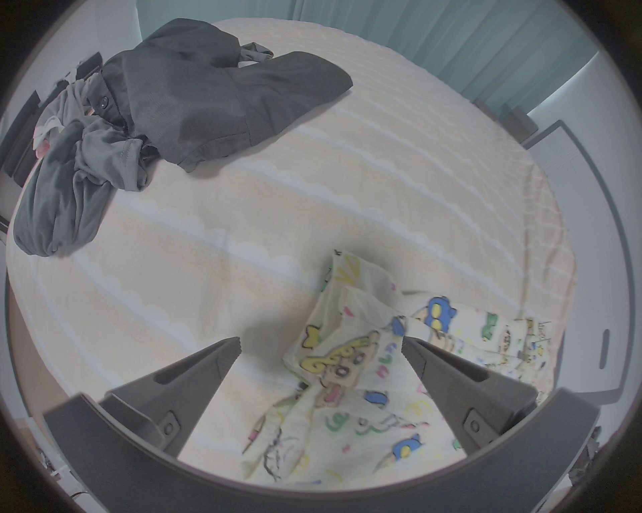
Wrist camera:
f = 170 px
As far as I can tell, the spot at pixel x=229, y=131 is 4.5 in from the camera.
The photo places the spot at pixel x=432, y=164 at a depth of 8.2 in.
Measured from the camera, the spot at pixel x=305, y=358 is 3.6 in away.
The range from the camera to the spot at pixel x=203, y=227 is 4.8 in.
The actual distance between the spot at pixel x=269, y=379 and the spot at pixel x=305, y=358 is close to 1.6 in.
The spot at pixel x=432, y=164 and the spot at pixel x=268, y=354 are 12.0 in apart.
